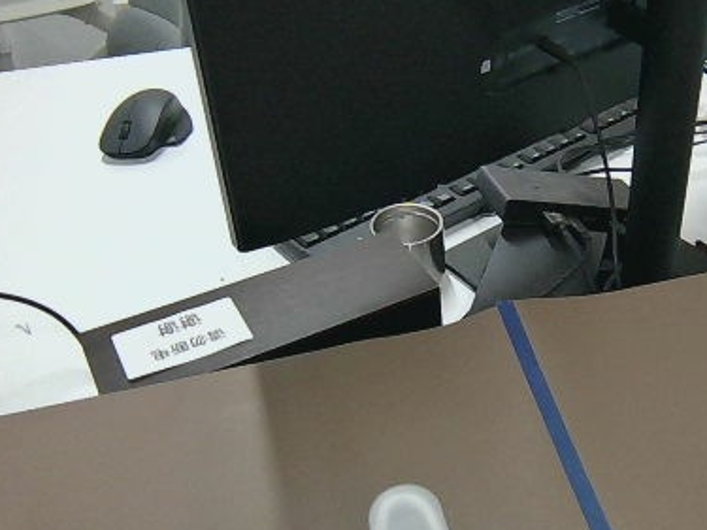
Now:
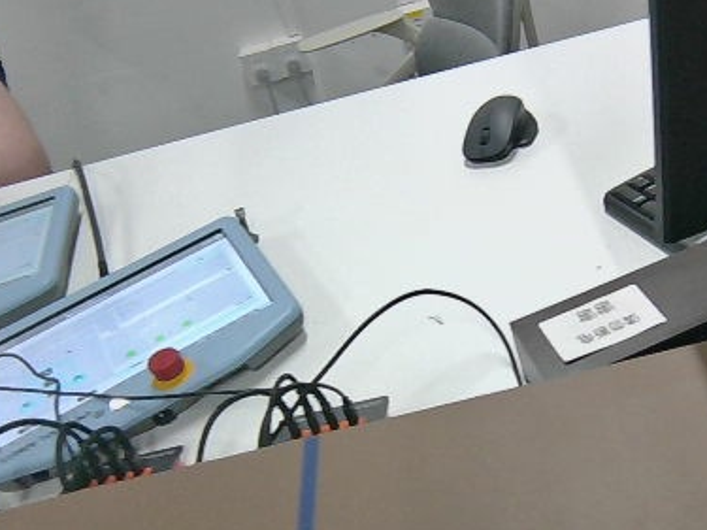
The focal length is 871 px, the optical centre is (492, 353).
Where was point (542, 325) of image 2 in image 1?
[115, 337]
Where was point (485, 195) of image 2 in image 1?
[113, 192]
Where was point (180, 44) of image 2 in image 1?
out of view
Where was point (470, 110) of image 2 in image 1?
[114, 102]
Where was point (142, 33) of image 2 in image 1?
out of view
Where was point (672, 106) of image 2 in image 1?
[217, 94]
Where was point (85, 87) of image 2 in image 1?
out of view
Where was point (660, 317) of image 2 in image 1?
[247, 334]
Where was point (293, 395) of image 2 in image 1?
out of view
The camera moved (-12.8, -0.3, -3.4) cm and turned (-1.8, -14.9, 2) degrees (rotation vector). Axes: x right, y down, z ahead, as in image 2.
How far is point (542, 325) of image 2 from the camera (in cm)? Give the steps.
Match in image 1: (115, 337)
Lens distortion: small
With the camera's turn undone = (115, 337) rotated by (1.8, 14.9, -2) degrees = (361, 320)
Parallax in x = 361 - 542 = -181 px
Pixels from centre = 361 - 492 = -131 px
Depth = (focal length * move right - pixels from centre * move ahead) / parallax = (871 * (-12.8) - (-131) * (-3.4)) / (-181) = (-11148.8 - 445.4) / (-181) = -11594.2 / (-181) = 64.1 cm
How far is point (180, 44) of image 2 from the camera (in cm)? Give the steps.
Match in image 1: out of view, so can't triangulate
Depth ≈ 228.1 cm
